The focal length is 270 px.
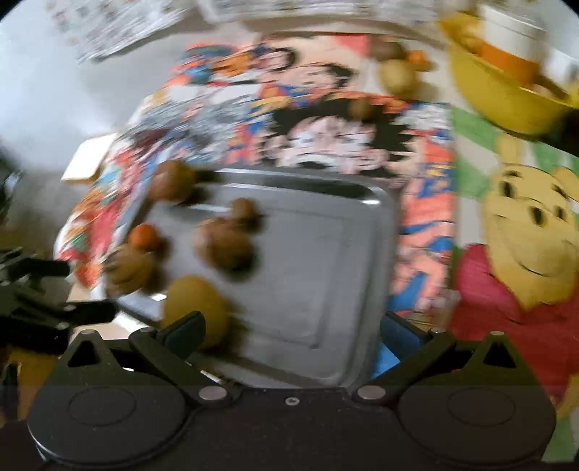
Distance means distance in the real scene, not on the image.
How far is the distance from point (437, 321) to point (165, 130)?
1.401 feet

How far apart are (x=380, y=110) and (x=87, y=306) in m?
0.366

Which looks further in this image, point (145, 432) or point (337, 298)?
point (337, 298)

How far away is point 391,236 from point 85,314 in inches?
9.98

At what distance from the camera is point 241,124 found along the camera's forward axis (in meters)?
0.330

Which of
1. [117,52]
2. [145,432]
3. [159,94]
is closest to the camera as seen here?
[145,432]

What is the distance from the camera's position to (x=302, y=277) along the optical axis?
0.782 feet

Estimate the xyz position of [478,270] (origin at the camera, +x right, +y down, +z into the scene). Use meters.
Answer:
(0.167, 0.018, 0.203)

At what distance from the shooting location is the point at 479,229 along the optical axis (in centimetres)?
21.5

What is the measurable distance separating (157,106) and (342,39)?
0.341m

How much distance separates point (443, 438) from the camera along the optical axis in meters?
0.037

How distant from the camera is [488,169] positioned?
0.775 ft

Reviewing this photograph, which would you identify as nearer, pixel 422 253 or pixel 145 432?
pixel 145 432

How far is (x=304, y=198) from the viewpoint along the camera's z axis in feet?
0.882

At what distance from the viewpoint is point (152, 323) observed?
0.243 metres

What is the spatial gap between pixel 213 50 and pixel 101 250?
42.7 centimetres

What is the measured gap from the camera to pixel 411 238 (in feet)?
0.718

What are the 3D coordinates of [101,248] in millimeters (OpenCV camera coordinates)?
(-270, -2, 312)

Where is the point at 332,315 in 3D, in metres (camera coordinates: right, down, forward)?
(0.032, 0.053, 0.217)

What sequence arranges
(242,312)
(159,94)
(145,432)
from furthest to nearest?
(159,94)
(242,312)
(145,432)

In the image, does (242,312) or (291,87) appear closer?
(242,312)

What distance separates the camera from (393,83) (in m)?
0.270

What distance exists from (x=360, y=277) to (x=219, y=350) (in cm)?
13.9
